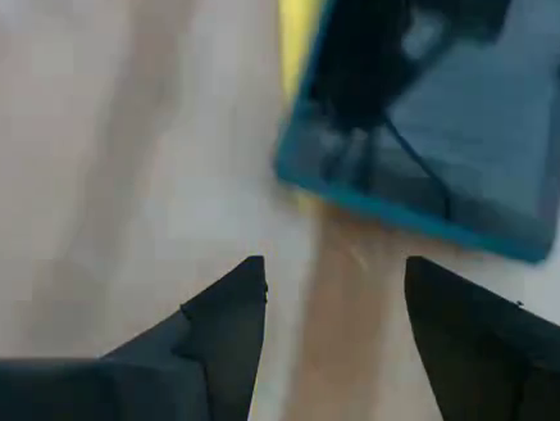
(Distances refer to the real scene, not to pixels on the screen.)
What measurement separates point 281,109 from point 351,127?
0.101ft

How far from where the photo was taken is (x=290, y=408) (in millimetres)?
148

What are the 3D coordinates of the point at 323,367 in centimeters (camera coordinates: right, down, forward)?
(1.6, 5.7, 15.1)

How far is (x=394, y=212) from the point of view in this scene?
149 mm

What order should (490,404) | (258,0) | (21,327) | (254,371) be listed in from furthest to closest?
(258,0)
(21,327)
(254,371)
(490,404)

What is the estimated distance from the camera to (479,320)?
70 mm

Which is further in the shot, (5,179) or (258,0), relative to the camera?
(258,0)

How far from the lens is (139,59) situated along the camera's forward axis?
161 mm

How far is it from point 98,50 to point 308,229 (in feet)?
0.343

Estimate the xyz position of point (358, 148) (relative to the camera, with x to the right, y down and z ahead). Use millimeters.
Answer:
(28, -22, 149)

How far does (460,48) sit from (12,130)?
0.171 meters

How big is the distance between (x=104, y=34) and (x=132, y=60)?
0.049ft

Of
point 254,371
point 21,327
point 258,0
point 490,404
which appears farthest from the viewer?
point 258,0

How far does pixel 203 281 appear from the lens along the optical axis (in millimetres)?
151

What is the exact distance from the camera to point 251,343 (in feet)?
0.288

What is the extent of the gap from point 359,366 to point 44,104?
150 millimetres

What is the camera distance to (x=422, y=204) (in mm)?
149

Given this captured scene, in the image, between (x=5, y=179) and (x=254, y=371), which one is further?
(x=5, y=179)

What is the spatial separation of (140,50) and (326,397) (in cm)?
14.8

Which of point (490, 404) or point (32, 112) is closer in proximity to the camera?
point (490, 404)

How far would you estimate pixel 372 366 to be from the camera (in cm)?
15.4

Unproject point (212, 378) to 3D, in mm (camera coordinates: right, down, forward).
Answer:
(-10, 25, 63)

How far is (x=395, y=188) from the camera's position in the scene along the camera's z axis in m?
0.149
